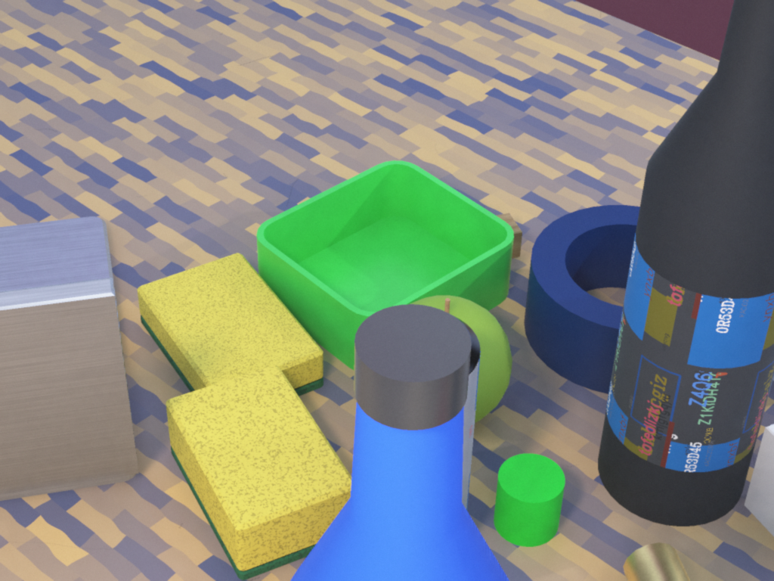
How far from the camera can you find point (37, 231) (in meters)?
0.867

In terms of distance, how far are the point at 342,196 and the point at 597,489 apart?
0.812ft

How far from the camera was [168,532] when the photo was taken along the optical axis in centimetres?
70.1

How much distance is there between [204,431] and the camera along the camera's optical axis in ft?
2.297

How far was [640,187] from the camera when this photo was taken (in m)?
0.936

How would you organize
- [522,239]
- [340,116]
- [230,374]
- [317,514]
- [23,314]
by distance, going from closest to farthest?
1. [23,314]
2. [317,514]
3. [230,374]
4. [522,239]
5. [340,116]

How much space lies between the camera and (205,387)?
724 millimetres

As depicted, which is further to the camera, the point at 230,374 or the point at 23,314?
the point at 230,374

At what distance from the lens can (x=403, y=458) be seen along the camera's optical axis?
36.8 cm

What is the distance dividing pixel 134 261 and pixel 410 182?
0.178 meters

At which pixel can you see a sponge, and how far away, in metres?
[227,327], 0.779 metres

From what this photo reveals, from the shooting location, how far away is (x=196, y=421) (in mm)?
705

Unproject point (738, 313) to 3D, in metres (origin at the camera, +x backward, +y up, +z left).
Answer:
(-0.620, -0.010, -0.154)

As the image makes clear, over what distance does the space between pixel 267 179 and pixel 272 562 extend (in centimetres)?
32.7

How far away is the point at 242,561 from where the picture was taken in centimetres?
66.9

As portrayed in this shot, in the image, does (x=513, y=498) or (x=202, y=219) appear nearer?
(x=513, y=498)

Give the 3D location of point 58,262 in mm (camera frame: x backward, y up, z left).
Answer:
(-844, 17, 197)

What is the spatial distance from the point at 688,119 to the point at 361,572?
0.288 metres
